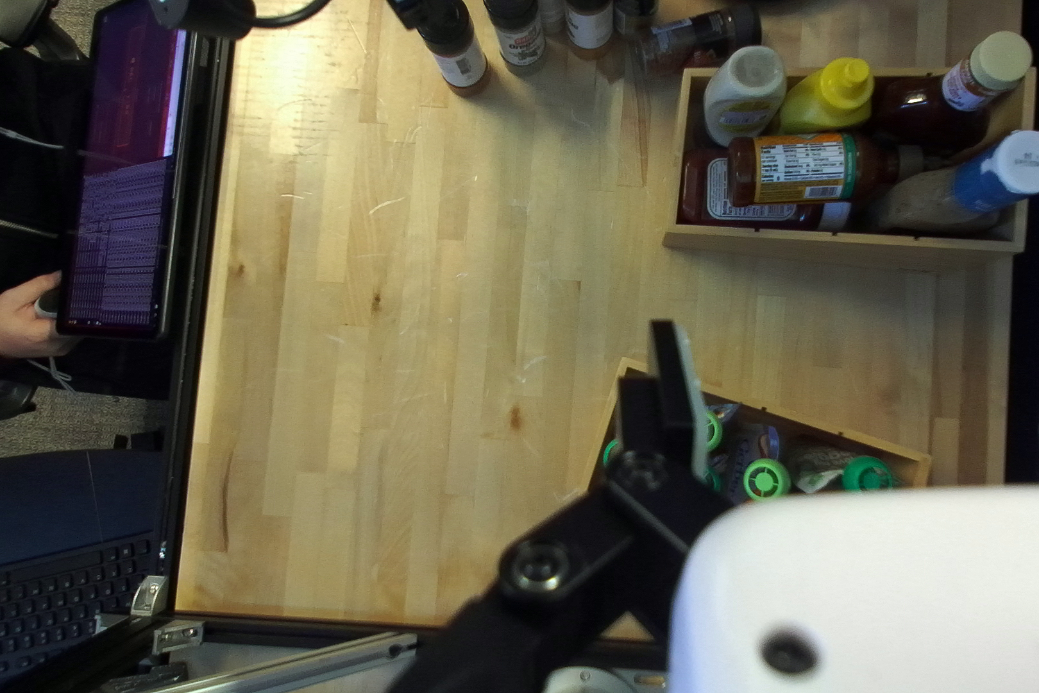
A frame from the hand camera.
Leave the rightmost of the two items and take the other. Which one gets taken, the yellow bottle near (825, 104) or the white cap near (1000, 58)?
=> The yellow bottle.
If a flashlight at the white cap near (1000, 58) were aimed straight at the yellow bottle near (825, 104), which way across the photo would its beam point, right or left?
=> Left.
